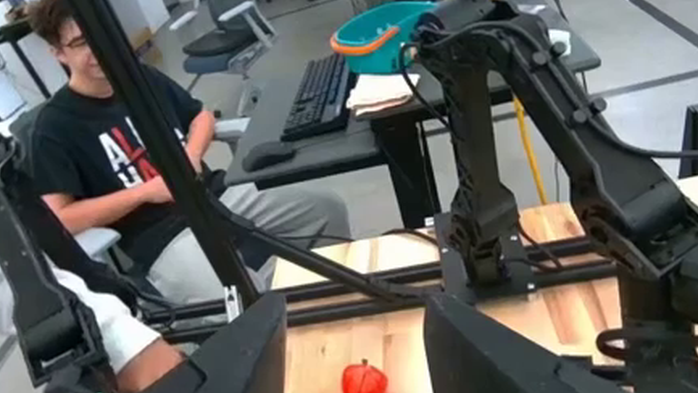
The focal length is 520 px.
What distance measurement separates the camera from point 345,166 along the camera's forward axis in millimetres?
1128

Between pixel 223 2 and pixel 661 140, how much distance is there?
2805 mm

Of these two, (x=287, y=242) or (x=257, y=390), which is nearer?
(x=257, y=390)

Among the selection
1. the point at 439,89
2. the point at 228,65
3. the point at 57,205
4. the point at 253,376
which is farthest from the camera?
the point at 228,65

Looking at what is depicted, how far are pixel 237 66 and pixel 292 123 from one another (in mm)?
2650

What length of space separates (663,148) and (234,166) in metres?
1.93

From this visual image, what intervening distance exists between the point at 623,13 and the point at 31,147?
3626mm

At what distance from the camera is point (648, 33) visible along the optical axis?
3.24 m

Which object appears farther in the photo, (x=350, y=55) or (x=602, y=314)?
(x=350, y=55)

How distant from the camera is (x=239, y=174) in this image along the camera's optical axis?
1.19 meters

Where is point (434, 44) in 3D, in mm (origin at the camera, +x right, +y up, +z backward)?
(89, 161, -569)

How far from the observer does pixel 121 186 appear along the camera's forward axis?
150.4 centimetres

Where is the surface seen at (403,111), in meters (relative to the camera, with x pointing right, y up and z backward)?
(0.106, 0.166, -1.048)

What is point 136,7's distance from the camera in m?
4.48

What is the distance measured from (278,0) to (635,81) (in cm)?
331.3

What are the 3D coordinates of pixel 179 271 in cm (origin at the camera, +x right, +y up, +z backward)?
(-46.3, -20.5, -138.4)

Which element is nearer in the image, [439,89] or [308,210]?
[439,89]

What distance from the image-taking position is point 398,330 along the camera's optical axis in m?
0.76

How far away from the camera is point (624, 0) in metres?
3.77

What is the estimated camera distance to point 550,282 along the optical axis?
2.500 ft

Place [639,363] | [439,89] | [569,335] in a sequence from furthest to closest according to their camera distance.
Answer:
[439,89]
[569,335]
[639,363]

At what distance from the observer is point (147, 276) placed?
4.837 feet

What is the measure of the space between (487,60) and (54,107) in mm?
1330
